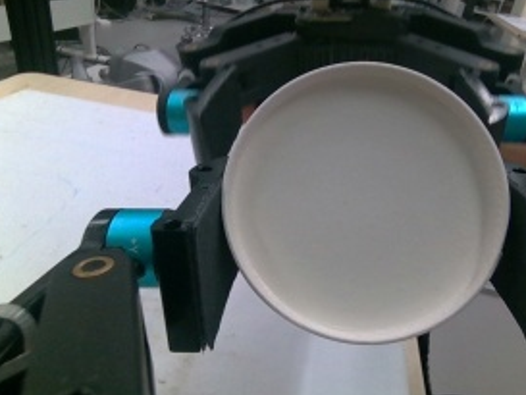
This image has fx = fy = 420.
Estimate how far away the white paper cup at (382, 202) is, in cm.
8.6
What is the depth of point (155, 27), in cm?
355.2
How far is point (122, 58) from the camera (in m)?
1.912
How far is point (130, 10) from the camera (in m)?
3.769
